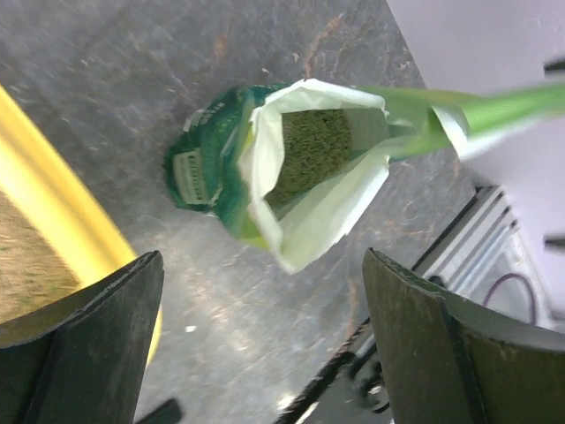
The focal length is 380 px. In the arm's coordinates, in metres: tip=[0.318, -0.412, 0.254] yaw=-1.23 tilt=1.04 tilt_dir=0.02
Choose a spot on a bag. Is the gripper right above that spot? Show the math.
Bag: at (282, 155)
Where the gripper would land: (145, 251)
Gap right in the picture ≈ 0.031 m
Gap up in the picture ≈ 0.054 m
Picture right, in the arm's axes = (cos(yaw), sin(yaw)) = (cos(-1.23), sin(-1.23)) = (0.334, -0.942)
Picture up, in the arm's axes = (-sin(yaw), cos(yaw)) = (0.942, 0.334)
Move = gap right * picture right + gap up * picture up = 0.031 * (0.334, -0.942) + 0.054 * (0.942, 0.334) = (0.061, -0.011) m
Goal = tip + move = (0.318, -0.412) + (0.061, -0.011) = (0.379, -0.423) m
Distance to move = sqrt(0.061^2 + (-0.011)^2) = 0.062 m
Lined up (within 0.02 m)? 0.062 >= 0.02, so no
